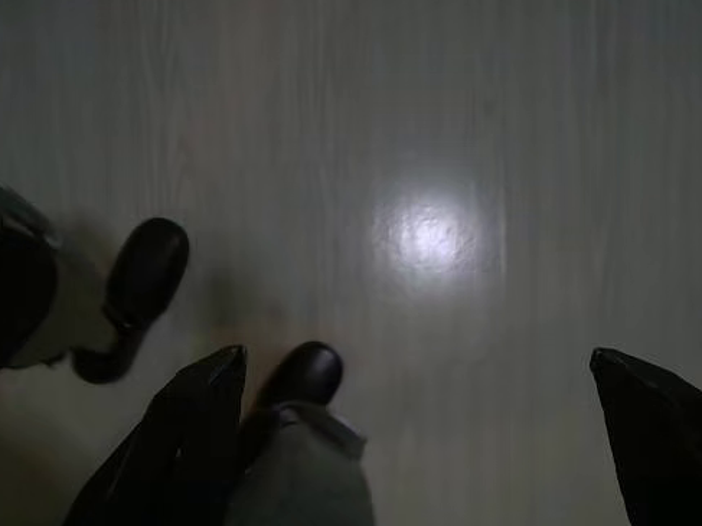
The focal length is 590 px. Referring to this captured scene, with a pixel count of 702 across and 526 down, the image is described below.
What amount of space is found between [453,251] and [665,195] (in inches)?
9.44

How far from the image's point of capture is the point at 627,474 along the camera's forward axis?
9.5 cm

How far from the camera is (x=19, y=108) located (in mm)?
624

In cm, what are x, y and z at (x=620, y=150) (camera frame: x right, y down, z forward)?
(29.1, -12.1, 62.0)

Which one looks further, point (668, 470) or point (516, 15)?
point (516, 15)

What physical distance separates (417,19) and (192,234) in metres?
0.327

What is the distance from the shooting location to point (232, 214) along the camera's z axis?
62.2cm

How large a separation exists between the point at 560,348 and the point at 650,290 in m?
0.118

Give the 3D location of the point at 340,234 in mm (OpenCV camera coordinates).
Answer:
(-10, -30, 621)

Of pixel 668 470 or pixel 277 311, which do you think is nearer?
pixel 668 470

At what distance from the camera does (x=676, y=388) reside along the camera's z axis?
8.6 cm

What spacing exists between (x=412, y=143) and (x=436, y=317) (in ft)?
0.613

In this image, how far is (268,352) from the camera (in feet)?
2.042

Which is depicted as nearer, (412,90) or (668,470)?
(668,470)

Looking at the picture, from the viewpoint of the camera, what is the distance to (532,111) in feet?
2.034

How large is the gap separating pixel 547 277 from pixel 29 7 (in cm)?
61.0

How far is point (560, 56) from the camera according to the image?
0.619m

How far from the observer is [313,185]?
0.621 metres

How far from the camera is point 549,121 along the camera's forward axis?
620mm

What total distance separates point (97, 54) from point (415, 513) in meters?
0.593

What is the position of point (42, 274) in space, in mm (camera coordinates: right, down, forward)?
(-160, 6, 307)
